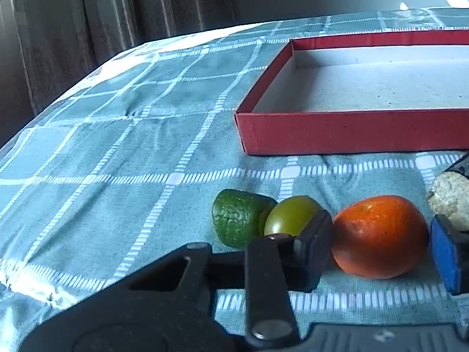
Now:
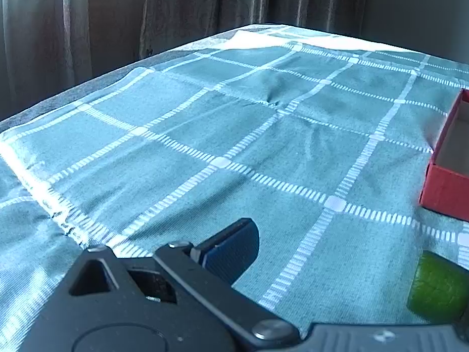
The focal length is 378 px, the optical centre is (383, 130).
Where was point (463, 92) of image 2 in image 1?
[292, 42]
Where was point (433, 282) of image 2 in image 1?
[226, 213]
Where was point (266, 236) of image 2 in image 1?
[121, 223]
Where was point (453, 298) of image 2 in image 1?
[244, 223]
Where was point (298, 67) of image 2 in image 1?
[155, 75]
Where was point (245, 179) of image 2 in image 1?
[107, 184]
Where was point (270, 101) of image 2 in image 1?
[128, 114]
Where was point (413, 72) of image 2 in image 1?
[258, 41]
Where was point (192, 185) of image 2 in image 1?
[68, 205]
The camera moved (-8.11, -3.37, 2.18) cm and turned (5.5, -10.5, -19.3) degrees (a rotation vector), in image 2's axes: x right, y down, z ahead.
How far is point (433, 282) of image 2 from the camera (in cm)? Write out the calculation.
Match in image 1: (226, 213)
Lens distortion: too large to triangulate
Depth ≈ 16.2 cm
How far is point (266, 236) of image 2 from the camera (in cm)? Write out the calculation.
Match in image 1: (121, 223)
Lens distortion: too large to triangulate
Depth ≈ 20.1 cm
